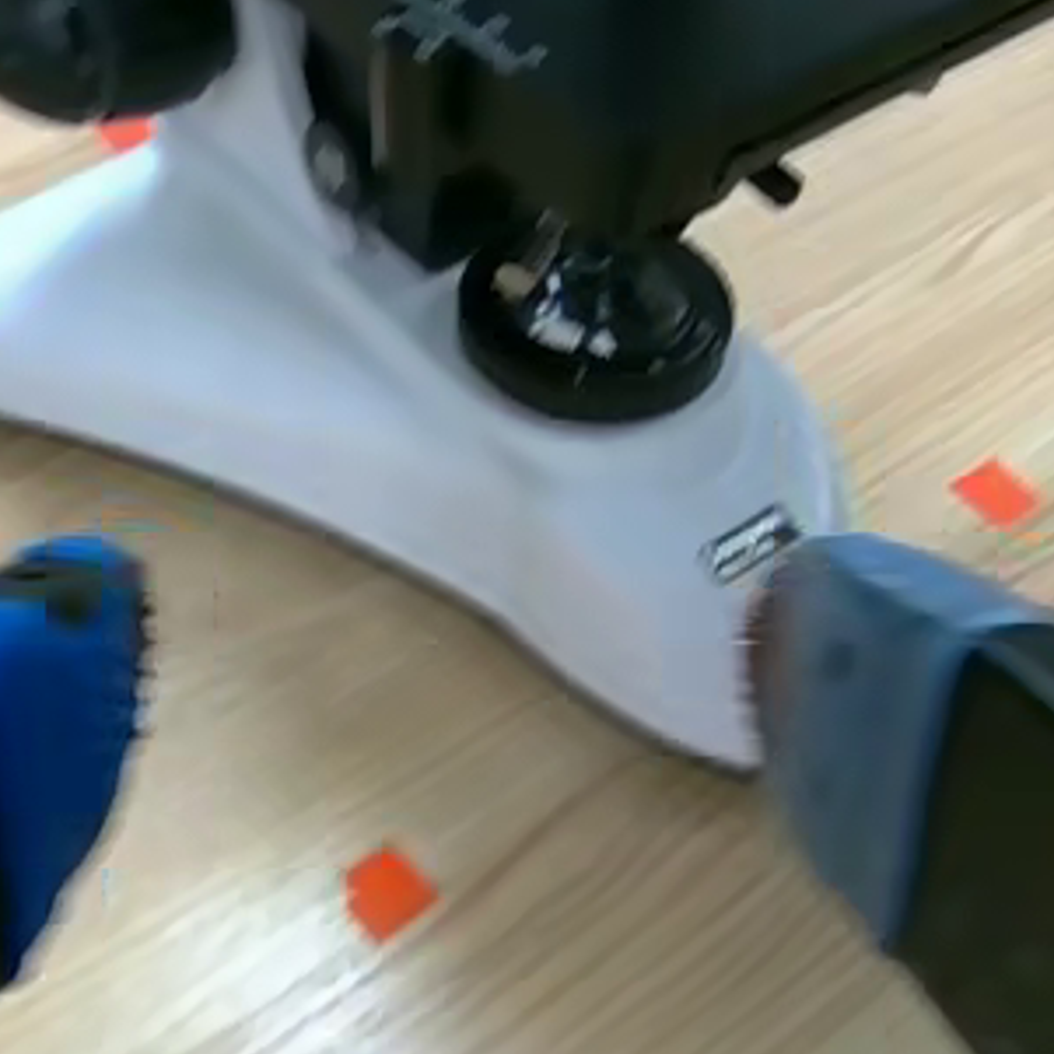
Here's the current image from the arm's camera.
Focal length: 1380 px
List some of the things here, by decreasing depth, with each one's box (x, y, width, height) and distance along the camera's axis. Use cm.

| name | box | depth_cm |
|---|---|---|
| orange tape square | [952, 459, 88, 70] | 39.2 |
| orange tape square | [347, 847, 91, 98] | 32.3 |

